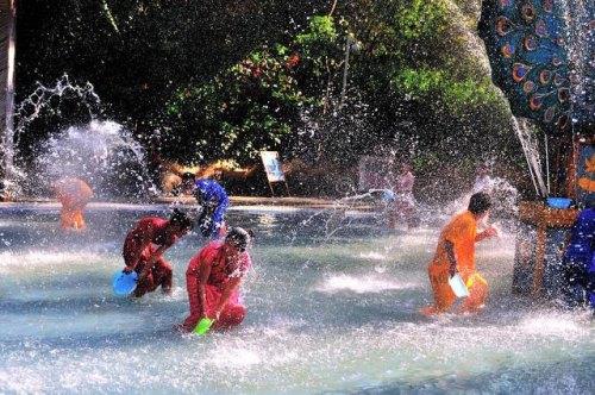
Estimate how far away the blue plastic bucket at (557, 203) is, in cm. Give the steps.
Edges: (545, 202), (572, 203)
Real size: about 26.5 cm
Size in the image = sqrt((572 - 545)^2 + (203 - 202)^2) = 27 px
Focal length: about 760 px
Depth = focal length * real size / size in the image = 760 * 26.5 / 27 = 745.9 cm
